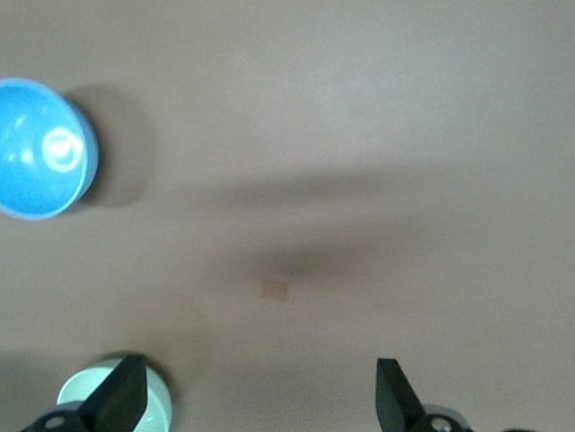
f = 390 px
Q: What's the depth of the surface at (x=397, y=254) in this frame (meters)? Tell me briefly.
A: That's 0.415 metres.
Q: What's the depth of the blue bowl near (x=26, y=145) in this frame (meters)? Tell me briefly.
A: That's 0.417 metres.
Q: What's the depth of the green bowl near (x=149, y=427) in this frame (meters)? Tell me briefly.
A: That's 0.457 metres.
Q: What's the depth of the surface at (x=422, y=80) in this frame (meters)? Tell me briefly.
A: That's 0.379 metres.
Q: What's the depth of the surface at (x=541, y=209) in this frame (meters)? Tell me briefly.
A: That's 0.387 metres.
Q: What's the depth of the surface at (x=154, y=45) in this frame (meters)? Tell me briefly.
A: That's 0.406 metres.
